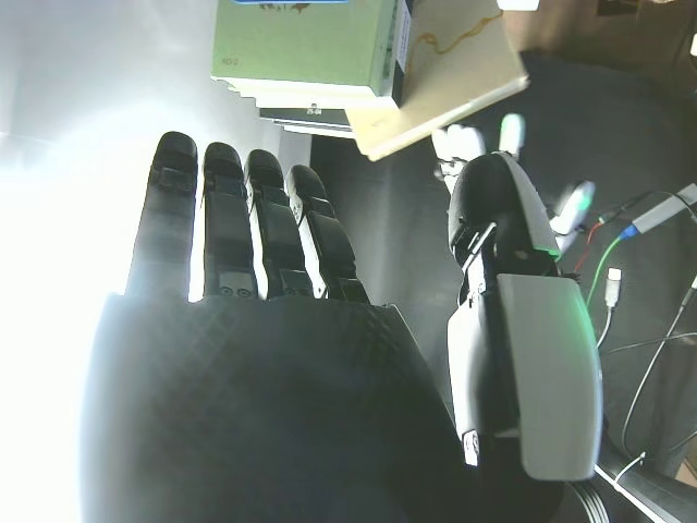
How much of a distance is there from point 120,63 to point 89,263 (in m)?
0.240

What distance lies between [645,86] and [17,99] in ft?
3.664

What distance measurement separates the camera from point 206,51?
496 millimetres

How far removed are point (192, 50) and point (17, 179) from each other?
27.2 cm

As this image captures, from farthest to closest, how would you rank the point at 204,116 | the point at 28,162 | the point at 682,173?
the point at 682,173
the point at 204,116
the point at 28,162

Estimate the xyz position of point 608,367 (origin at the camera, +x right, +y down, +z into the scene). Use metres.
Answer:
(0.592, 0.192, 0.851)

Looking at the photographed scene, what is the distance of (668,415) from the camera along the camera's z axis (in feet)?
2.719

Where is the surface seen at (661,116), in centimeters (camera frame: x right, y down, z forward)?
(67.9, -38.5, 78.8)

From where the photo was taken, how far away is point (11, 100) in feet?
1.115

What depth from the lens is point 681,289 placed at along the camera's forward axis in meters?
0.819

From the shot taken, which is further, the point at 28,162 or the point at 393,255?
the point at 393,255

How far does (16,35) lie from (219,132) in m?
0.244

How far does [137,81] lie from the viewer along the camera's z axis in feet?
1.430

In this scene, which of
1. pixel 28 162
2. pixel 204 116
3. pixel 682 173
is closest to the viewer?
pixel 28 162

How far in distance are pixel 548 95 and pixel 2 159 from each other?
3.204 ft

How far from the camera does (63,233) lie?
1.327 feet

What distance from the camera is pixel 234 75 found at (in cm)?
33.4

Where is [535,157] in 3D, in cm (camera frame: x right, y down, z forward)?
(40.6, -30.0, 83.2)

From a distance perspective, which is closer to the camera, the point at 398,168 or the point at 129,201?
the point at 129,201

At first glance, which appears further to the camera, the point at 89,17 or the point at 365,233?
the point at 365,233

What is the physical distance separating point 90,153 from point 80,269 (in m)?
0.138

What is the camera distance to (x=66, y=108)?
38.3cm

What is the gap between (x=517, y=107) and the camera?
831 mm
